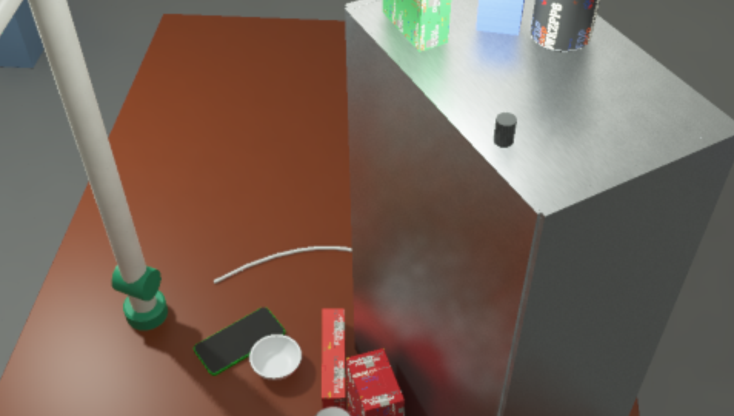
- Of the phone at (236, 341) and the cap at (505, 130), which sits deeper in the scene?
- The phone
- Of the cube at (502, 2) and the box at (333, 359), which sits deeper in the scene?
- The box
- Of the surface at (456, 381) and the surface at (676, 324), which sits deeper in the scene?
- The surface at (676, 324)
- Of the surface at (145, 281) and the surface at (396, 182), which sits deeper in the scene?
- The surface at (145, 281)
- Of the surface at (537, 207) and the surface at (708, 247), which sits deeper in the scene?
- The surface at (708, 247)
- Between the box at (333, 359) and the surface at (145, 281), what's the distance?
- Roughly 0.35 metres
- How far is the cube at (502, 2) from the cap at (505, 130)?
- Roughly 0.19 metres
